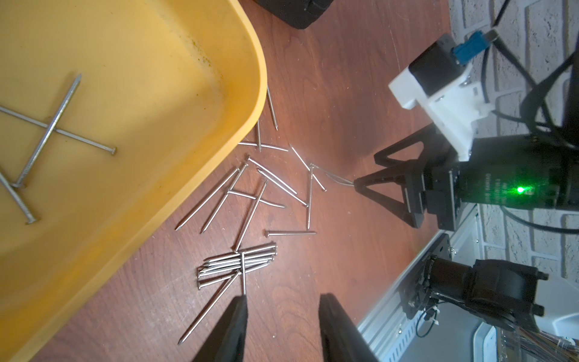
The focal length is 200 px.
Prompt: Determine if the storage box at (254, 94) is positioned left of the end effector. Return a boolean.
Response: true

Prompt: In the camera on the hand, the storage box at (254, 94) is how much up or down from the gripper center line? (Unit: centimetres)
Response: up 7.8 cm

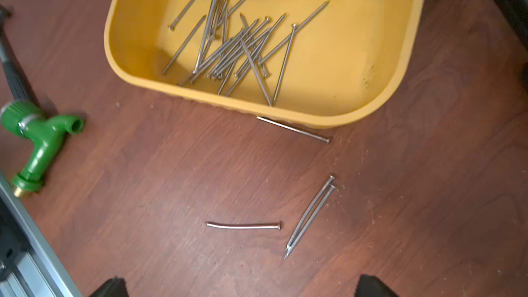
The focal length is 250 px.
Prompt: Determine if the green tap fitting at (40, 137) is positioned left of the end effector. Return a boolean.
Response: true

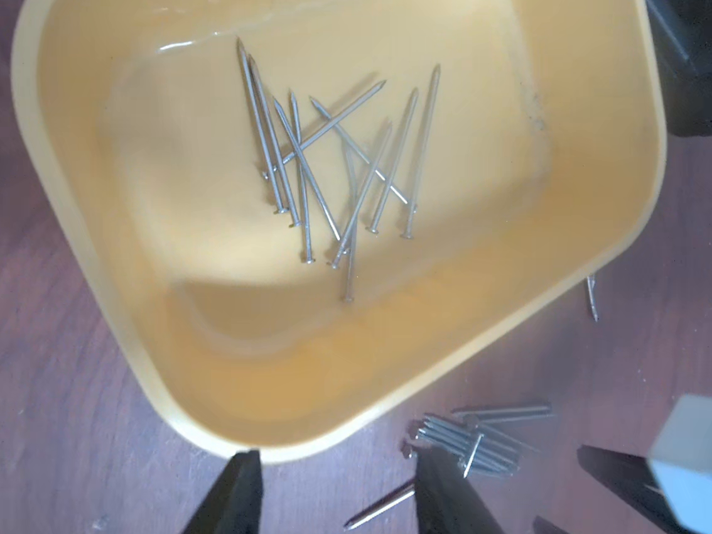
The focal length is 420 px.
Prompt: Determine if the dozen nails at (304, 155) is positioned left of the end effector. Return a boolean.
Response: true

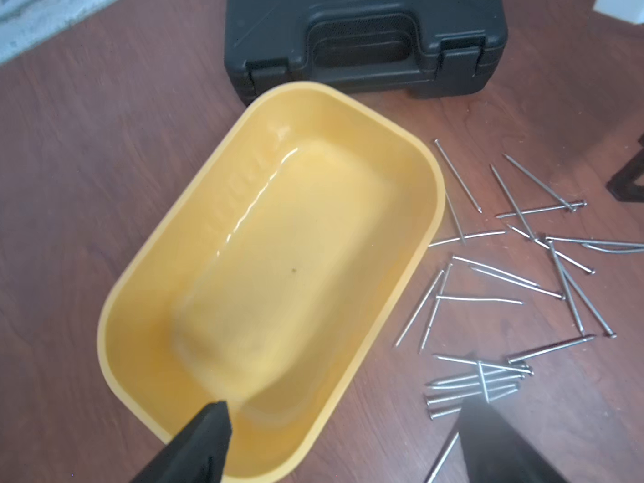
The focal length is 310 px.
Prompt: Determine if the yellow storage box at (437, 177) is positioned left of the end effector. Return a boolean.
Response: false

